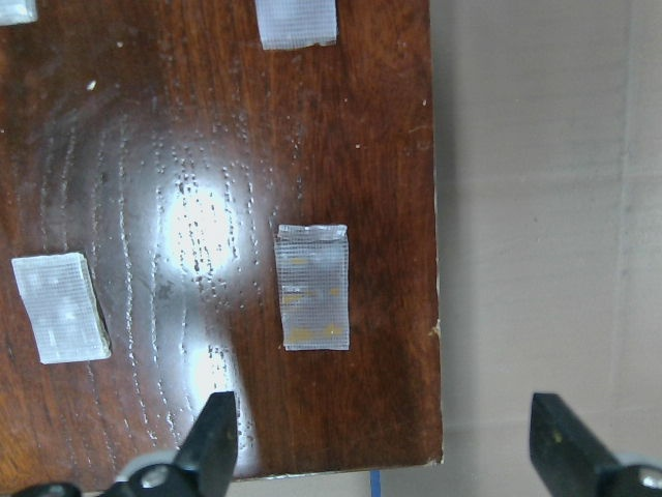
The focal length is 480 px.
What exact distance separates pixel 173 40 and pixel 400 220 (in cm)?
12.2

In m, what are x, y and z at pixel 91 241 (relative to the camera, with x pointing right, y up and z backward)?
(-0.109, 0.004, -0.215)

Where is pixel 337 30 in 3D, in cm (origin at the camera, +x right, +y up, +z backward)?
(0.2, 9.0, -19.6)

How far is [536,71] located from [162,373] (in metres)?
0.37

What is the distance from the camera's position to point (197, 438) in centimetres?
12.0

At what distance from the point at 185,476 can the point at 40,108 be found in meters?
0.17

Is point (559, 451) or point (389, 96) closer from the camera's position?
point (559, 451)

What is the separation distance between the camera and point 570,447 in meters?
0.12

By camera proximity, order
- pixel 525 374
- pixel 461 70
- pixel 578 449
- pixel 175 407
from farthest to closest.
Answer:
pixel 525 374 → pixel 461 70 → pixel 175 407 → pixel 578 449

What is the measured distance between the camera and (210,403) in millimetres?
138

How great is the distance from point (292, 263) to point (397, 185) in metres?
0.06

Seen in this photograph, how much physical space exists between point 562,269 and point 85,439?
15.74 inches

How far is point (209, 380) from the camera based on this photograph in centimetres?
23.3

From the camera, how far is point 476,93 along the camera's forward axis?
0.41 m

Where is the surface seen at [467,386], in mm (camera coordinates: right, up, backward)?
(131, -134, -471)

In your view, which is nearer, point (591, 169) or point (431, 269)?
point (431, 269)

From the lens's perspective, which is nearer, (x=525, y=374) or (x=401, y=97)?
(x=401, y=97)

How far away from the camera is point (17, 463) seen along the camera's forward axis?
0.24 metres

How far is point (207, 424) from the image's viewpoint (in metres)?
0.13

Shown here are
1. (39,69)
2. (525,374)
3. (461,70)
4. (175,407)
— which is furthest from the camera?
(525,374)

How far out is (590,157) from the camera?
420 millimetres

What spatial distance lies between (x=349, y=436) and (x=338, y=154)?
0.458 feet

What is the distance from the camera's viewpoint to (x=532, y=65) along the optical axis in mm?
401
